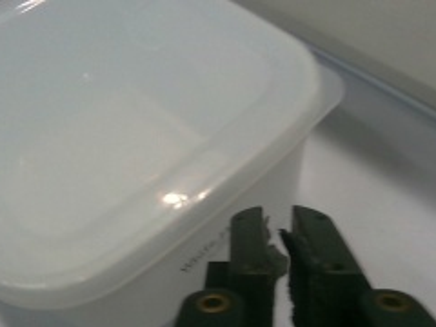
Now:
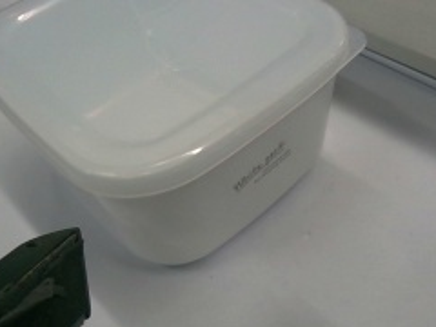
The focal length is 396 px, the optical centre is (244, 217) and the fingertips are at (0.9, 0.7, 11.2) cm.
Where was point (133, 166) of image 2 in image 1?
[49, 276]
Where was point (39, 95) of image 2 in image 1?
out of view
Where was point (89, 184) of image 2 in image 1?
[8, 296]
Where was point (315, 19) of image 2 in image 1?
[282, 63]
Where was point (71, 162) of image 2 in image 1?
out of view
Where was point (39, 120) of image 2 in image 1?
out of view
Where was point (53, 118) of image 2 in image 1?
out of view
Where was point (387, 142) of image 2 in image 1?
[372, 184]
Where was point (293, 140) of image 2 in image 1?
[257, 202]
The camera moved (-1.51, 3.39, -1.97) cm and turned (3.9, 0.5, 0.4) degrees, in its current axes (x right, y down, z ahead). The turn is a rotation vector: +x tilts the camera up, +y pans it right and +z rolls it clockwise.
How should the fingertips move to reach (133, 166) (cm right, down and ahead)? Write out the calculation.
Same point in image 1: (49, 276)
Lens distortion: small
Corrected for the turn = (49, 276) rotated by (-3.9, -0.5, -0.4) degrees = (43, 306)
Parallax in y = 306 - 166 = 140 px
Pixels from centre = 306 - 217 = 89 px
Depth = (focal length × move down - pixels from centre × move ahead) / parallax = (396 × 3.39 - 89 × (-1.97)) / 140 = (1342.44 - (-175.33)) / 140 = 1517.77 / 140 = 10.8 cm
Right of the camera = (x - centre x) × depth / focal length = (133 - 244) × 10.8 / 396 = -3.0 cm
Down from the camera = (y - centre y) × depth / focal length = (166 - 217) × 10.8 / 396 = -1.4 cm
Offset = (right, down, depth) - fingertips = (-3.0, -1.4, 10.8) - (0.9, 0.7, 11.2) = (-3.9, -2.1, -0.4) cm
Is that point where the fingertips would close? no
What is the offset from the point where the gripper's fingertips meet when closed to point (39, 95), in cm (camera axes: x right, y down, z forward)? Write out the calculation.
Same point in image 1: out of view, so can't triangulate
Depth by eye ≈ 12.9 cm
Right of the camera = (x - centre x) × depth / focal length = (39 - 244) × 12.9 / 396 = -6.7 cm
Down from the camera = (y - centre y) × depth / focal length = (95 - 217) × 12.9 / 396 = -4.0 cm
Offset = (right, down, depth) - fingertips = (-6.7, -4.0, 12.9) - (0.9, 0.7, 11.2) = (-7.6, -4.7, 1.7) cm
Is that point where the fingertips would close? no
